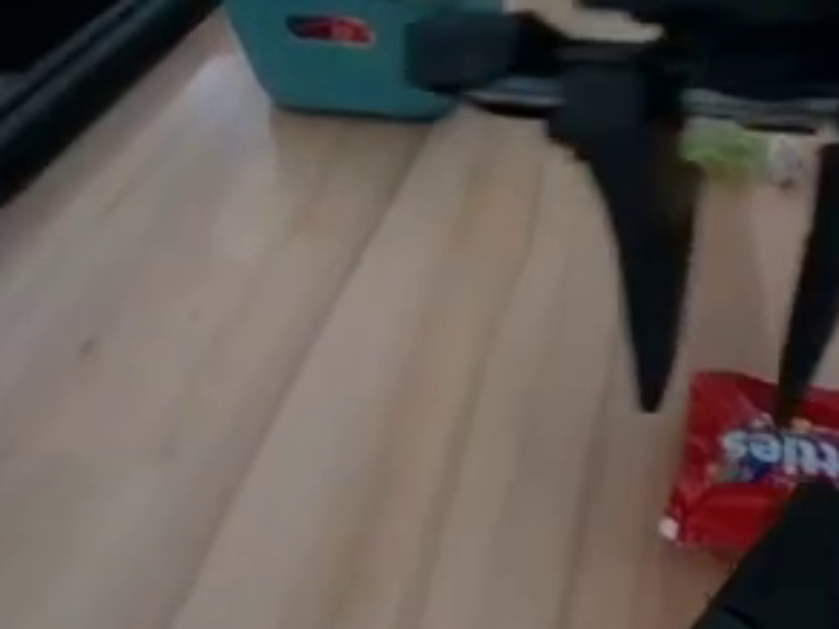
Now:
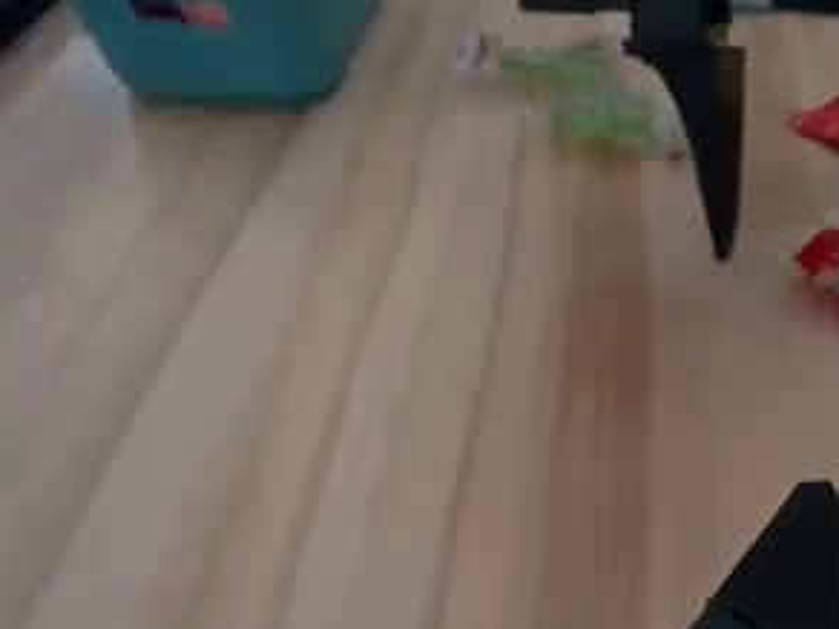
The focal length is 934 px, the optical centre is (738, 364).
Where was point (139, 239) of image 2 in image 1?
[281, 241]
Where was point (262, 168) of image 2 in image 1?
[394, 178]
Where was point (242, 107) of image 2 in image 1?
[375, 120]
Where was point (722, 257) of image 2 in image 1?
hidden
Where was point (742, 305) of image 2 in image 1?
out of view
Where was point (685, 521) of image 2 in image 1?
hidden
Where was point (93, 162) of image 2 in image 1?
[238, 166]
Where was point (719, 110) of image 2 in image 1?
moved
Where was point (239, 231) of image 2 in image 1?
[374, 238]
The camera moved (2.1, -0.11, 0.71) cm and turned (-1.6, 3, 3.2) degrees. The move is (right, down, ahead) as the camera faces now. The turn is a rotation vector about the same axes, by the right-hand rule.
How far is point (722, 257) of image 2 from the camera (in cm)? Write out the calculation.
Same point in image 1: hidden, so can't triangulate
Depth by eye ≈ 31.8 cm
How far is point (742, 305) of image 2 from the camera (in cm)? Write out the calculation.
Same point in image 1: out of view, so can't triangulate
Depth by eye ≈ 31.5 cm
